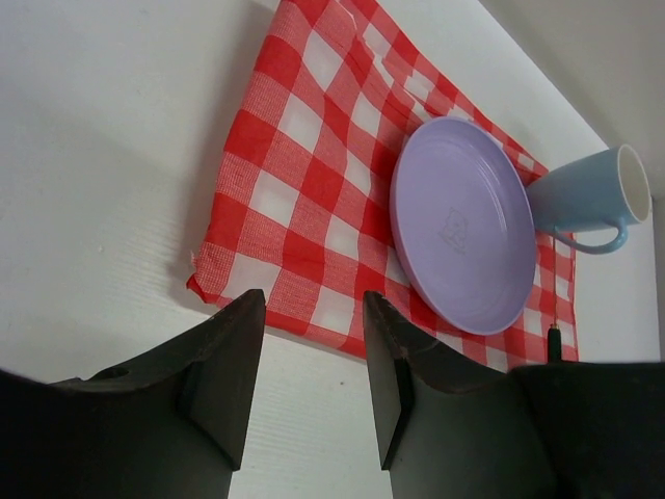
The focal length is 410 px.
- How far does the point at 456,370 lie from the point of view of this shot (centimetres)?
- 7.6 centimetres
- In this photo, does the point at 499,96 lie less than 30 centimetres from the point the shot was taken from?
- No
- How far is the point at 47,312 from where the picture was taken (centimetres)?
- 19.8 centimetres
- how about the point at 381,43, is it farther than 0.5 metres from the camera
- No
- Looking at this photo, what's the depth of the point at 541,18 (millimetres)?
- 523 millimetres
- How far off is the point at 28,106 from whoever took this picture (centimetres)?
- 20.8 centimetres
